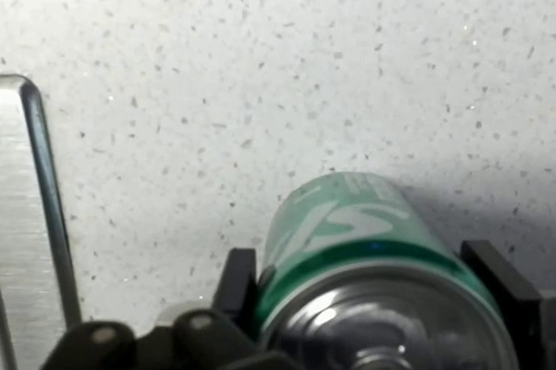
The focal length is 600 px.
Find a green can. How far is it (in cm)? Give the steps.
Location: (378, 309)
Edge pixels: (260, 287), (486, 290)
Size in pixels = sqrt((486 - 260)^2 + (290 - 287)^2) = 226 px
Real size: about 5.0 cm
Depth = focal length * real size / size in pixels = 600 * 5.0 / 226 = 13.3 cm
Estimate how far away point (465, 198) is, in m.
0.21
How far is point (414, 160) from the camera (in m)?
0.21
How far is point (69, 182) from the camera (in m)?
0.23
